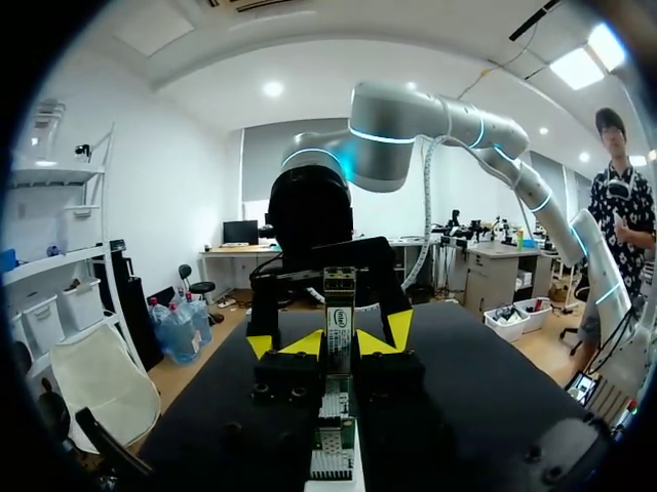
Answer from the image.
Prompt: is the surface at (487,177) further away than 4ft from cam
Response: Yes.

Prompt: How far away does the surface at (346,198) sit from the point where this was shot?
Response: I'd estimate 0.5ft.

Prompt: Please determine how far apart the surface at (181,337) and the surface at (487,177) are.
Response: Approximately 14.0ft.

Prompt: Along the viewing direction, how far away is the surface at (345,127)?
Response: The camera is 9.1ft from the surface at (345,127).

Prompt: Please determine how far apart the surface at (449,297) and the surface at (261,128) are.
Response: About 11.9ft, straight-line.

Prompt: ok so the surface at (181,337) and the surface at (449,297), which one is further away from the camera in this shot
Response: The surface at (449,297) lies farther out.

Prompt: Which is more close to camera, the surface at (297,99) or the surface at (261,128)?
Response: The surface at (297,99) is closer.

